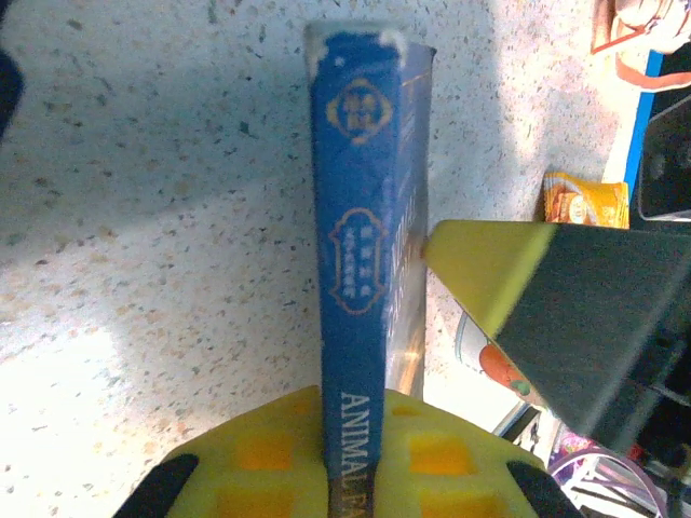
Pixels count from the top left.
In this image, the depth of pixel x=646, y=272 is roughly 0.11 metres.
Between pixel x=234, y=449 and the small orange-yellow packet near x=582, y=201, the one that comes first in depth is pixel x=234, y=449.
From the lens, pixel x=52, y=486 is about 0.12 metres away.
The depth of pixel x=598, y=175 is 0.36 metres.
